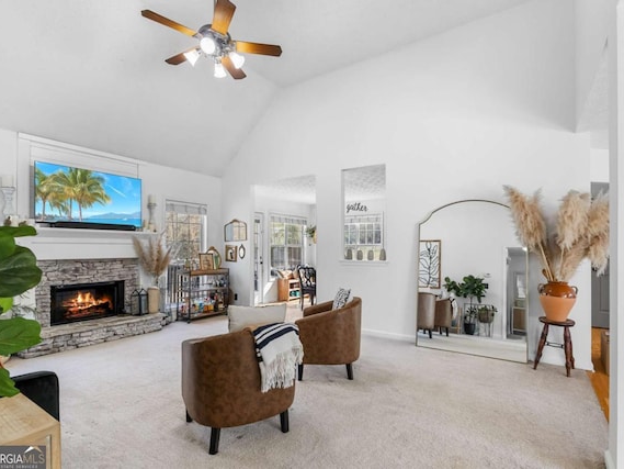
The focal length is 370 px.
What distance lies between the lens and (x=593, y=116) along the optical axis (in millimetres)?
3349

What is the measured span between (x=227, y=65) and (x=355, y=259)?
2.99 m

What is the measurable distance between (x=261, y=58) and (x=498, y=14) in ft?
10.1

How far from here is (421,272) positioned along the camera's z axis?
4622 mm

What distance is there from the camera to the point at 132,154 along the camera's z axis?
583 cm

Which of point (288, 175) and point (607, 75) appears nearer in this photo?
point (607, 75)

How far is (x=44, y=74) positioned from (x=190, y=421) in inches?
164

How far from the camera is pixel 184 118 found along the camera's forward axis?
578cm

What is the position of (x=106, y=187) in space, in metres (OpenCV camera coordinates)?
(-2.93, -0.68, 5.42)

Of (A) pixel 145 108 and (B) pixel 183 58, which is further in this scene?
(A) pixel 145 108

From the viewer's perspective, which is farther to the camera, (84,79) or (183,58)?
(84,79)

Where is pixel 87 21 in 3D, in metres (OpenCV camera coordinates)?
(-2.38, -2.26, 4.03)

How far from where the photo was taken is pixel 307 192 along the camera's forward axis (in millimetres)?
8472

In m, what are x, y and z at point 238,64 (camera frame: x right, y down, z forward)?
(-0.73, -1.70, 3.72)

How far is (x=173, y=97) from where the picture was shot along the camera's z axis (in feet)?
17.6

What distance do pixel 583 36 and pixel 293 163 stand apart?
3.98 m

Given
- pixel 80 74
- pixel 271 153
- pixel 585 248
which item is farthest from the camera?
pixel 271 153

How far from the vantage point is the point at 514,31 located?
4088 millimetres

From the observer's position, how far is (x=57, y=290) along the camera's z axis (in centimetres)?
508

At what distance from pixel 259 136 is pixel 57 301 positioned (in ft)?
12.8

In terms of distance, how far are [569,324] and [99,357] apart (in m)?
4.93

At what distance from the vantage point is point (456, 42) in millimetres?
4496

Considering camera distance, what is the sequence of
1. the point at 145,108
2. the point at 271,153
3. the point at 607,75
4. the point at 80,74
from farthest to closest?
the point at 271,153 > the point at 145,108 > the point at 80,74 > the point at 607,75
